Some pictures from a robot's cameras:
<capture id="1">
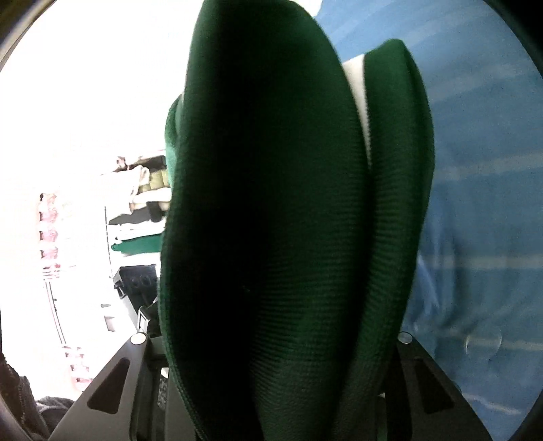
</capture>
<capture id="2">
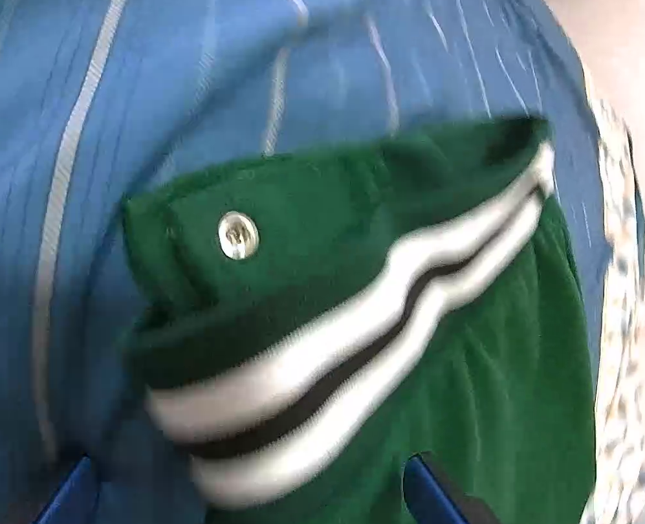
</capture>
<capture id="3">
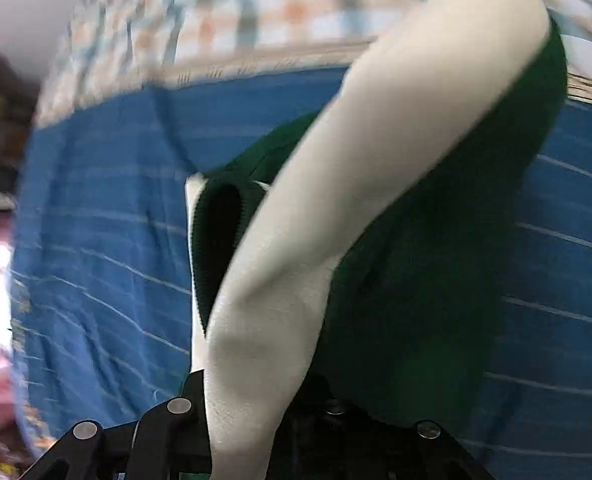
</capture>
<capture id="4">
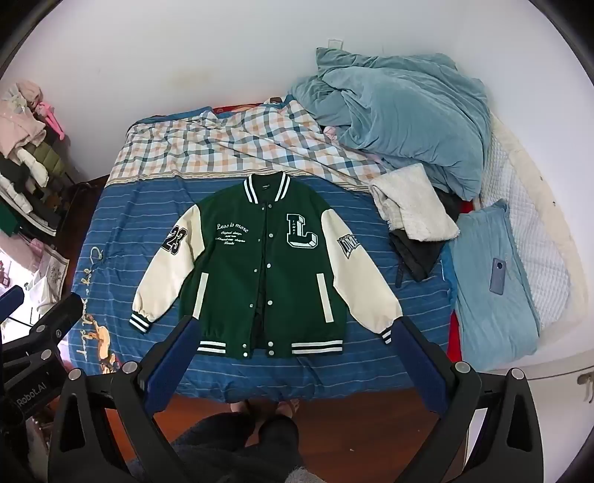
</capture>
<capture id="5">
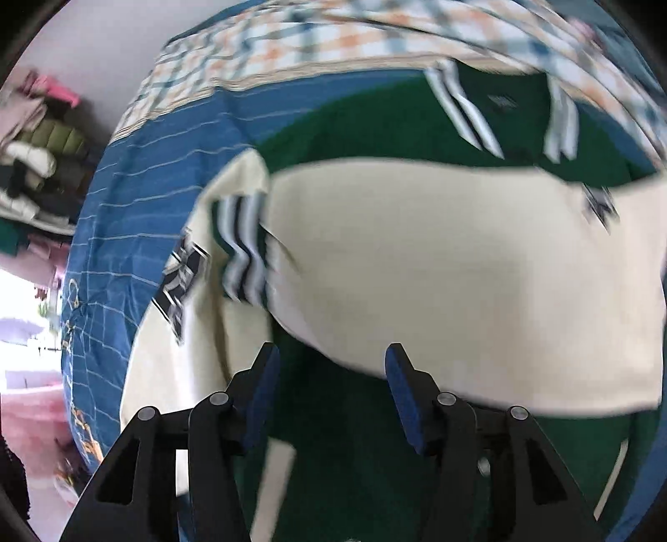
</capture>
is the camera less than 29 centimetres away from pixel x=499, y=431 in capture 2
Yes

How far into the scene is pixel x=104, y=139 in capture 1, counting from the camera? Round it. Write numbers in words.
One hundred seventeen centimetres

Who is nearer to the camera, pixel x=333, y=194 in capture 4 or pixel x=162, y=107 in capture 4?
Pixel x=333, y=194 in capture 4

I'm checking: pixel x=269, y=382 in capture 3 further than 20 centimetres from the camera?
No

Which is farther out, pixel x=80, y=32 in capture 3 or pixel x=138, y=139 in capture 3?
Pixel x=80, y=32 in capture 3

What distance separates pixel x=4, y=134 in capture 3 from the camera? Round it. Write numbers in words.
One hundred twenty-three centimetres

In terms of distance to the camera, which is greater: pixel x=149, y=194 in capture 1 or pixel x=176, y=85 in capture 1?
Pixel x=149, y=194 in capture 1

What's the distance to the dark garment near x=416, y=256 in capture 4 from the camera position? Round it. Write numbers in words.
Seventy-one centimetres

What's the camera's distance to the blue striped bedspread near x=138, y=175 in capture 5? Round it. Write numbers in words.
Thirty-seven centimetres

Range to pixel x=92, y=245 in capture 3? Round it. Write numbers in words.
Thirty-eight centimetres

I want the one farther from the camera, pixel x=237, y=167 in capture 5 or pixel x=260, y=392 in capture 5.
Pixel x=237, y=167 in capture 5

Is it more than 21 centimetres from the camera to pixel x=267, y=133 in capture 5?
Yes

